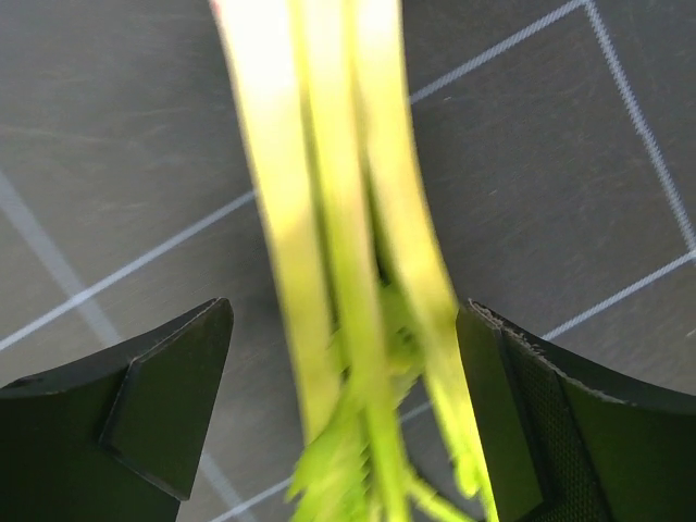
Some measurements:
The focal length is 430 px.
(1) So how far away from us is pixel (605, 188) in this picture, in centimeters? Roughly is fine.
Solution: 16 cm
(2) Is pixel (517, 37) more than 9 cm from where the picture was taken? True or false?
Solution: true
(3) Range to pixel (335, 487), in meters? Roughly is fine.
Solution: 0.15 m
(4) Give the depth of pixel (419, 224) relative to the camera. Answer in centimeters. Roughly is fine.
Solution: 14 cm
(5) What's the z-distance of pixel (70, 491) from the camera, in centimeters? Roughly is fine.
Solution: 7 cm
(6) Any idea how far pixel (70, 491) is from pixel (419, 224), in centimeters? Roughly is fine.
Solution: 11 cm
